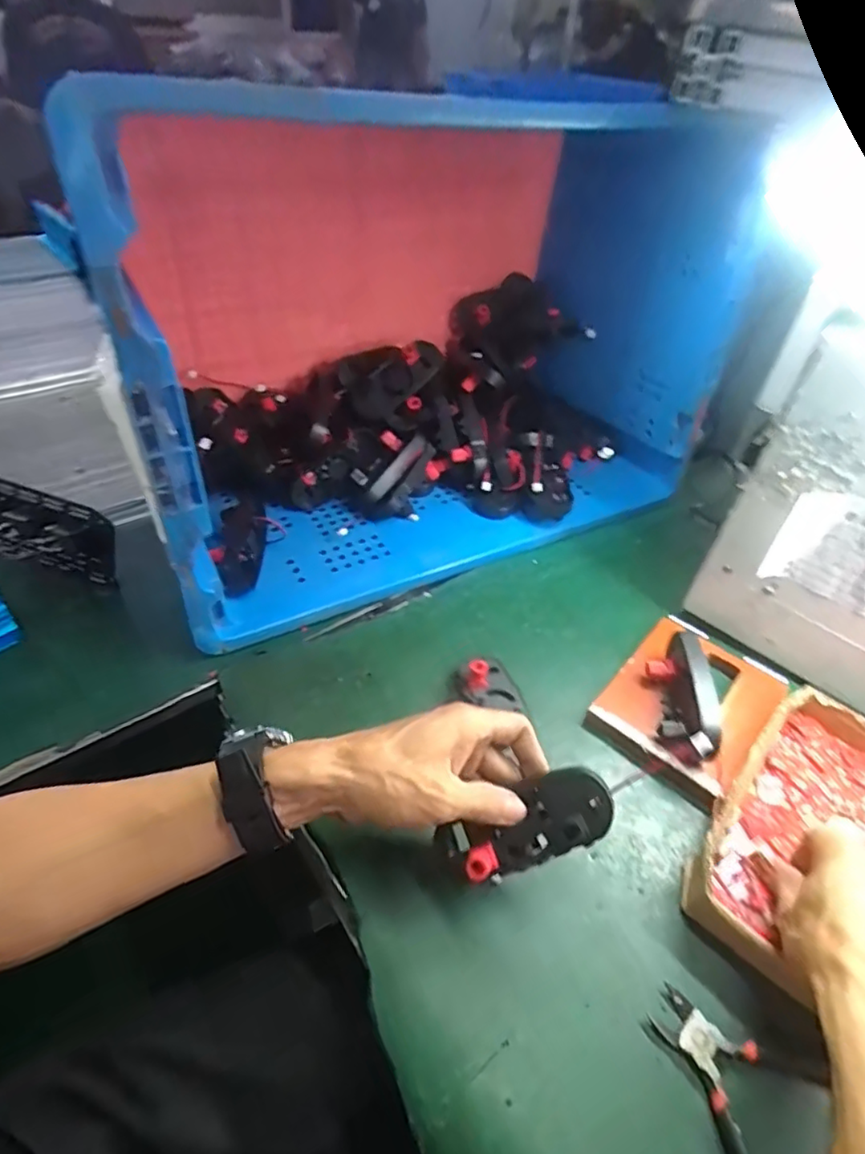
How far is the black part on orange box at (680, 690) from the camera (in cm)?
50.0
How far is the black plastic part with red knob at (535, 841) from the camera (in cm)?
38.4
